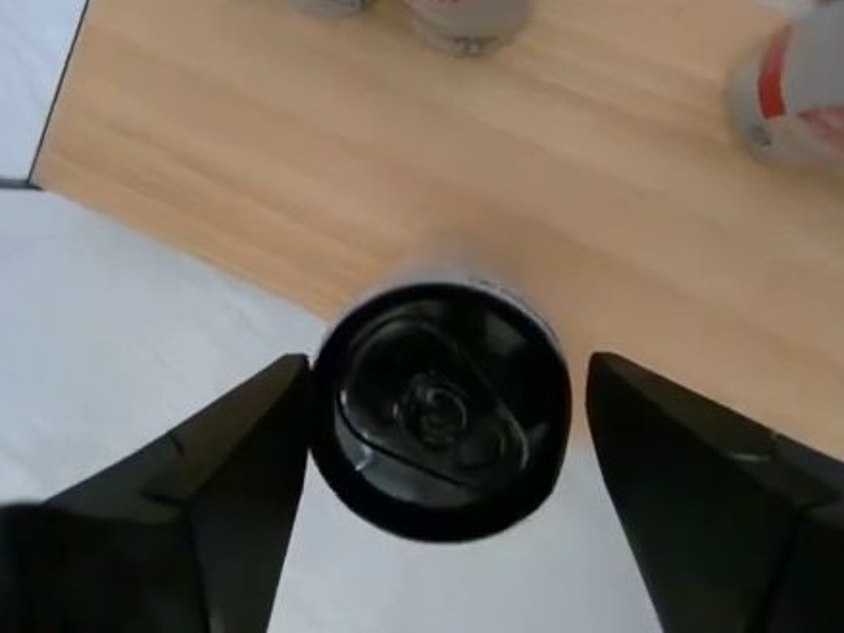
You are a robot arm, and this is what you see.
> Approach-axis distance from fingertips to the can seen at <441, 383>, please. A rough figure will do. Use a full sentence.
Only counting the approach direction, the can seen at <441, 383> is forward of the fingertip plane by 15 mm.
